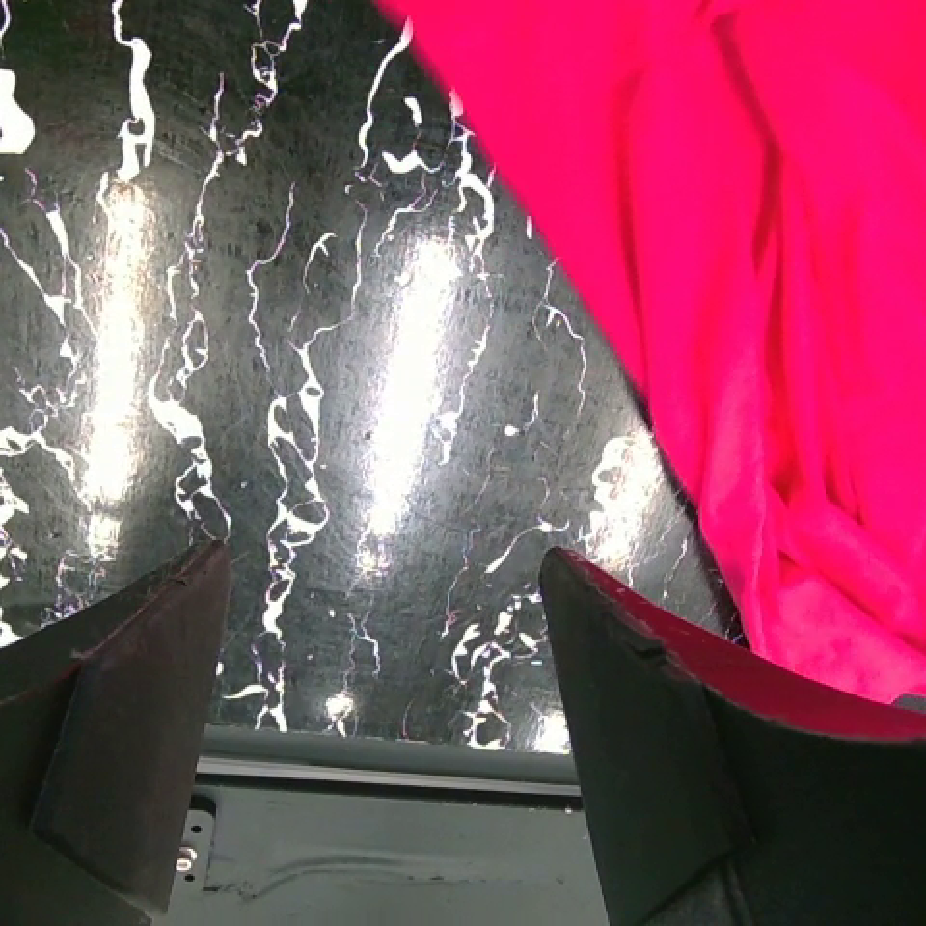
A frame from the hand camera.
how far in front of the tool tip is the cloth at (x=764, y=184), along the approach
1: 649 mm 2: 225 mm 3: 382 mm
2
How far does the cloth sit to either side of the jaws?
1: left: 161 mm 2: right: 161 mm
2
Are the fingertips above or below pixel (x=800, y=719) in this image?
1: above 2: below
1
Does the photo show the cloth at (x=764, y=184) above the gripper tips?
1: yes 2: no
1
